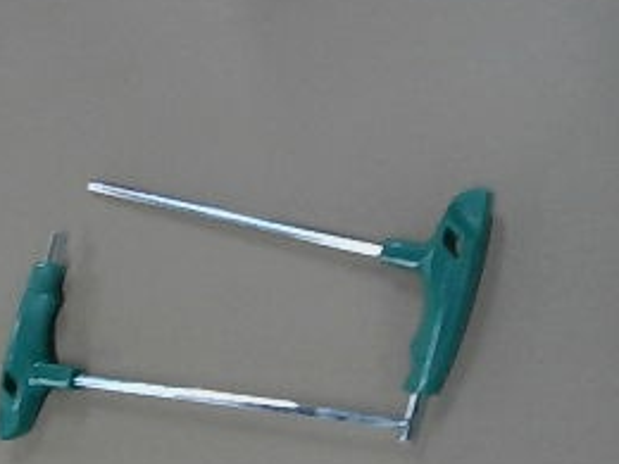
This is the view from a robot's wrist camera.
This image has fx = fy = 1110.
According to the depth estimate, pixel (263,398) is 45.4 cm from the camera.
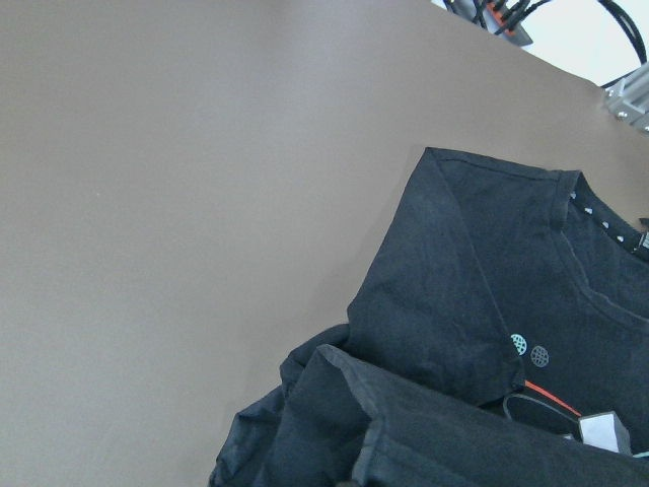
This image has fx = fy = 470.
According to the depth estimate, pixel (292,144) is 41.3 cm from the camera.
